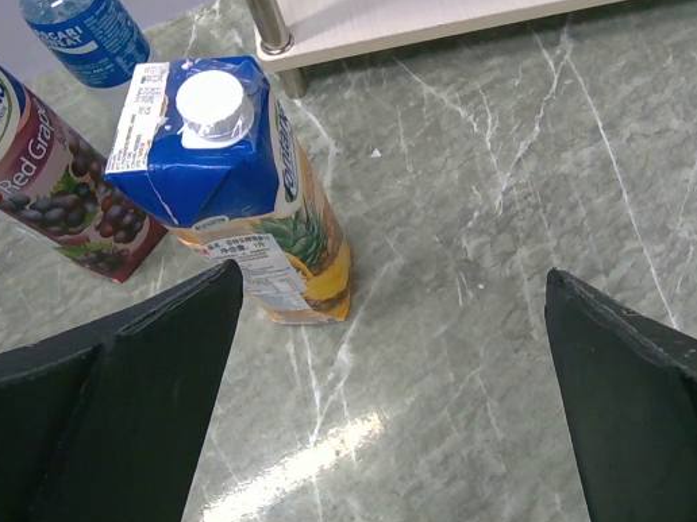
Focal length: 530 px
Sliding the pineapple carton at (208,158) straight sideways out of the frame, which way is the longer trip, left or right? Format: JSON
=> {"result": "right"}
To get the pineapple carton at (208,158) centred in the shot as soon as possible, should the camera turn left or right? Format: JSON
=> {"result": "left"}
